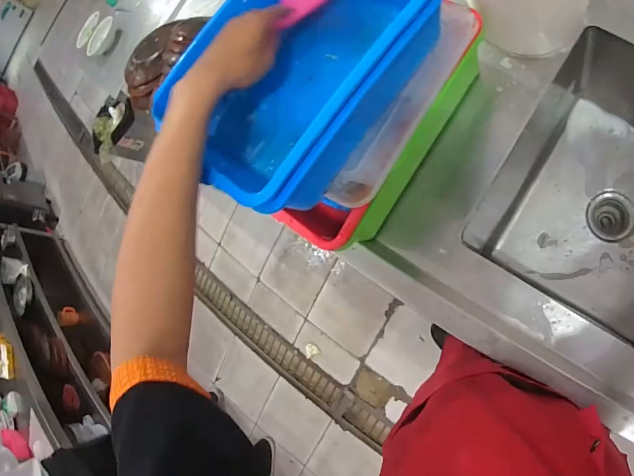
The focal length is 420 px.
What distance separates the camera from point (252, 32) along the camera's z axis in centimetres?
37.0

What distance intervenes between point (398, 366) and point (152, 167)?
1.35 metres

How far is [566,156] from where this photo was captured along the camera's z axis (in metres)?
0.81

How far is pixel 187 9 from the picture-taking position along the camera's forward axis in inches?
42.18

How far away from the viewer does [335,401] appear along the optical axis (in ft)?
5.42

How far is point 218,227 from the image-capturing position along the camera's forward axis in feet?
6.59

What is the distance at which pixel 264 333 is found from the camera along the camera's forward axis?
1.86m

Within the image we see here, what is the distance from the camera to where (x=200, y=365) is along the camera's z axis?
2.03m

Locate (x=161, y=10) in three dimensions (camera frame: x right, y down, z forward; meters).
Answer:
(-0.545, -0.682, 1.113)

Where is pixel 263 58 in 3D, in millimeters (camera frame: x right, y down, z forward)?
(-62, -170, 382)

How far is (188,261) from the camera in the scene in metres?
0.34

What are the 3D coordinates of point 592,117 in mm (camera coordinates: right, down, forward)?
(604, -289, 772)

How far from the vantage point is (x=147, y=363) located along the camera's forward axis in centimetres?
28.6
